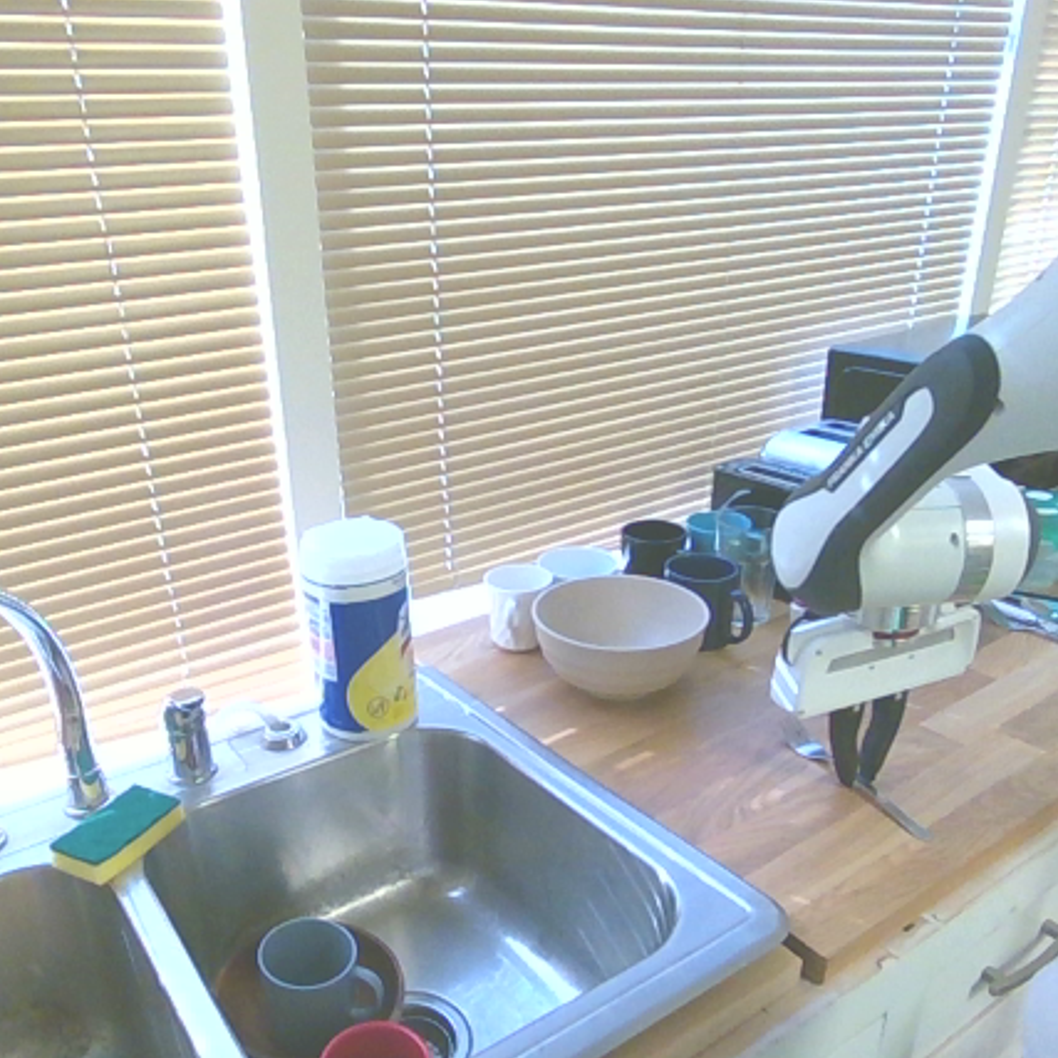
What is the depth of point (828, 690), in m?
0.82
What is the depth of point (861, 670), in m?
0.83
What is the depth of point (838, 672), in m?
0.82
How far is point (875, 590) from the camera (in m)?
0.68
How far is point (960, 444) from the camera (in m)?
0.55
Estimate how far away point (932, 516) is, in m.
0.67
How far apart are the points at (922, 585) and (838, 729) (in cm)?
22.8
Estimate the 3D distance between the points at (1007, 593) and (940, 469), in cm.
18.0
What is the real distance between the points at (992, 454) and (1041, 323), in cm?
7.6
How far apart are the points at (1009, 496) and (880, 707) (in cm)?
26.5
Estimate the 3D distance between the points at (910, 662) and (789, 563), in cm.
23.3
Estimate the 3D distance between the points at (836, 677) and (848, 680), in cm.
1.5
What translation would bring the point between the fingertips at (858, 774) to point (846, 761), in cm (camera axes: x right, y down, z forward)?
-2.4, -1.6, -2.8
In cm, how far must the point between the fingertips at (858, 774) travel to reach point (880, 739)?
4.1
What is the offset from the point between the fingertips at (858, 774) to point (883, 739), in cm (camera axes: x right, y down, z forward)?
1.3, -3.5, -2.0
